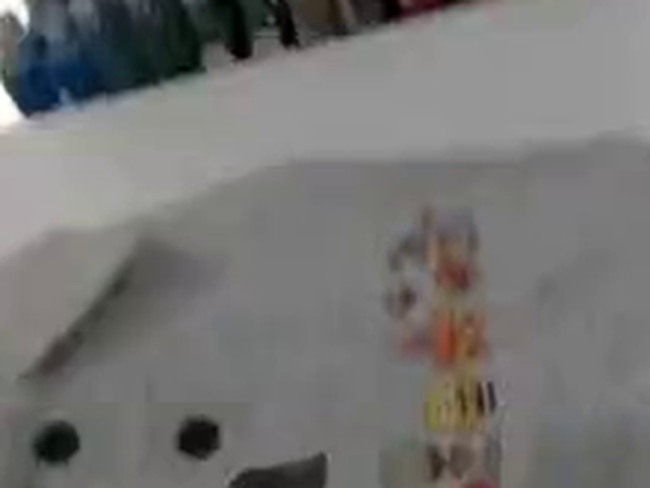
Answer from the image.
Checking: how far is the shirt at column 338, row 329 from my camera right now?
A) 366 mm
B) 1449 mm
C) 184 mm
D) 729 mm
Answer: A)
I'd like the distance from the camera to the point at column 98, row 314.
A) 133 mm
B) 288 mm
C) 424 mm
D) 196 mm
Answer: C)
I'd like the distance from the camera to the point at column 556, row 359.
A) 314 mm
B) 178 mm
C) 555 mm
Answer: A)
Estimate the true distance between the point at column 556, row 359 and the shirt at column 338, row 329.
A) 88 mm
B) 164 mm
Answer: A)
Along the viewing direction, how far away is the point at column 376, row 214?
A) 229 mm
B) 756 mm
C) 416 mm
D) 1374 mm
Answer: C)
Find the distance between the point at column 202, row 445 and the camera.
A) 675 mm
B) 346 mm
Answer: B)
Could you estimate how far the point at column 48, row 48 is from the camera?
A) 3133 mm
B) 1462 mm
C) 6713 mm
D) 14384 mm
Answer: B)
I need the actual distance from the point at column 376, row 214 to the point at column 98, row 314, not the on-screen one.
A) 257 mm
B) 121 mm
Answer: B)
